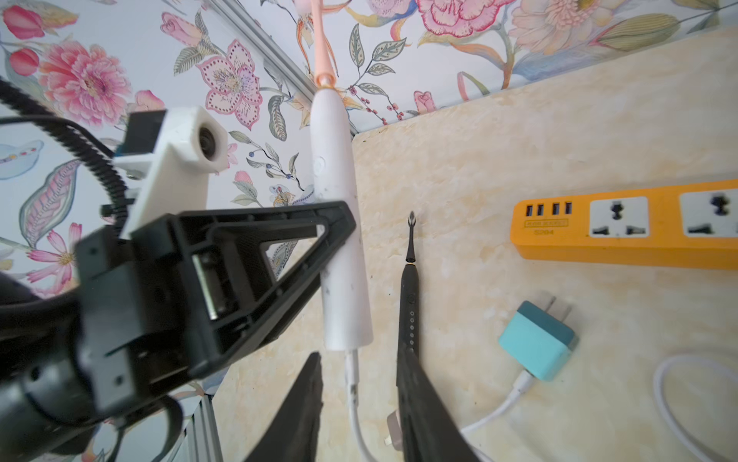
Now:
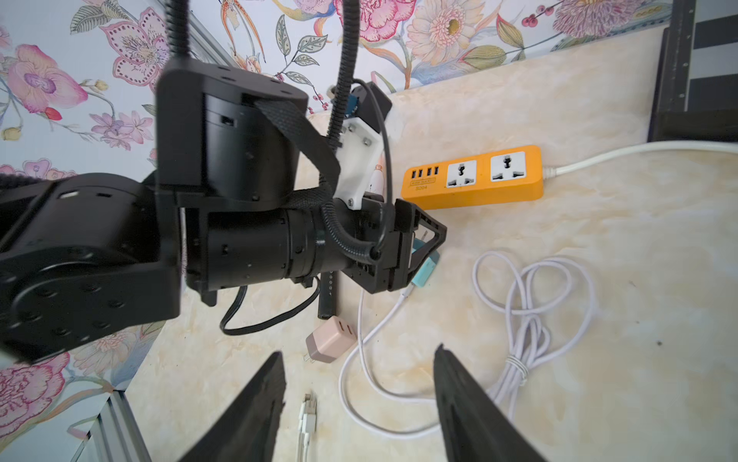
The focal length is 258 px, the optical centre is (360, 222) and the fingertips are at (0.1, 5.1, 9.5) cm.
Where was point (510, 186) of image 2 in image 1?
[729, 249]
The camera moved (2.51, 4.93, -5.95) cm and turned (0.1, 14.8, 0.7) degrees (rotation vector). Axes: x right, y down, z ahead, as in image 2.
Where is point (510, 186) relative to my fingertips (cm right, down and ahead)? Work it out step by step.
In image 1: (729, 249)
Lens distortion: small
With the camera's turn undone = (729, 249) rotated by (-0.1, -14.8, -0.7) degrees = (579, 240)
Disparity in x = 579 - 510 = 69 px
Pixels from centre = 579 - 360 = 219 px
Depth = (focal length · move right - pixels from centre · move ahead) / disparity = (258 · 2.51 - 219 · (-5.95)) / 69 = (647.58 - (-1303.05)) / 69 = 1950.63 / 69 = 28.3 cm
Right of the camera ≈ 16.5 cm
Down from the camera ≈ -3.6 cm
Offset = (right, down, depth) - fingertips = (16.5, -3.6, 28.3) - (0.1, 5.1, 9.5) = (16.4, -8.7, 18.8) cm
Would the fingertips close on that exact spot? no
